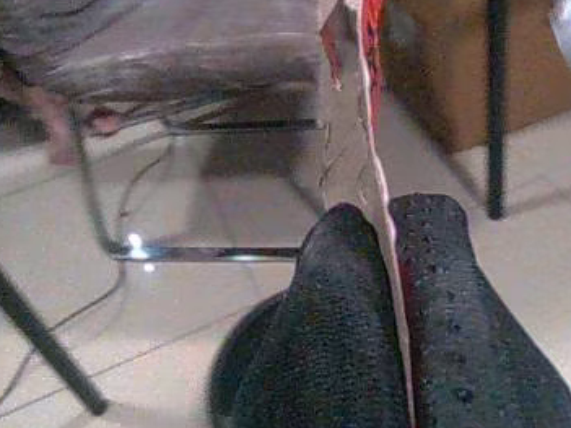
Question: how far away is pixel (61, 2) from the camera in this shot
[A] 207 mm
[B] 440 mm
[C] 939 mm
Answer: [C]

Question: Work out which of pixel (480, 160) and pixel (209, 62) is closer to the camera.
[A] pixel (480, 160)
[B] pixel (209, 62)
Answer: [B]

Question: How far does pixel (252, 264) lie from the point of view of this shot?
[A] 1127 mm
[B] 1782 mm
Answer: [A]

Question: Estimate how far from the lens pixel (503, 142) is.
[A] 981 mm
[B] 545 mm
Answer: [A]

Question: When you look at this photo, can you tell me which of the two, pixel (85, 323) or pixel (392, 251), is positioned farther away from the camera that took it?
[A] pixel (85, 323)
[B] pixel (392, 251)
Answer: [A]

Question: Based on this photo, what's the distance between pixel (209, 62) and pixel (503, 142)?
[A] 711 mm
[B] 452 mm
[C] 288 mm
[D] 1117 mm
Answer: [B]

